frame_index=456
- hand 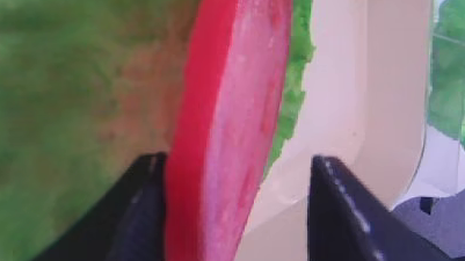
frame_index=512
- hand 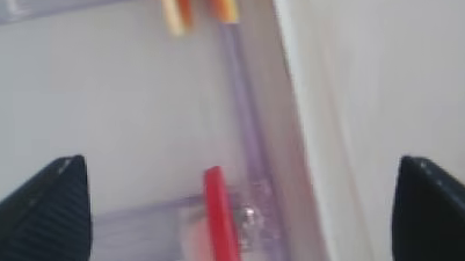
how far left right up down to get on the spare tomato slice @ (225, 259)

Left 0.5 cm, down 10.1 cm

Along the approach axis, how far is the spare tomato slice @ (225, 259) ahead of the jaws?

8.9 cm

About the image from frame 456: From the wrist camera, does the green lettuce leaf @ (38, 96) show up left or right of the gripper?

Left

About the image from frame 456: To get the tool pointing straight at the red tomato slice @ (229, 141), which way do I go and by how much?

Left 0.3 cm, up 1.4 cm

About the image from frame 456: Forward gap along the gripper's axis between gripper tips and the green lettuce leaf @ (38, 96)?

2.2 cm

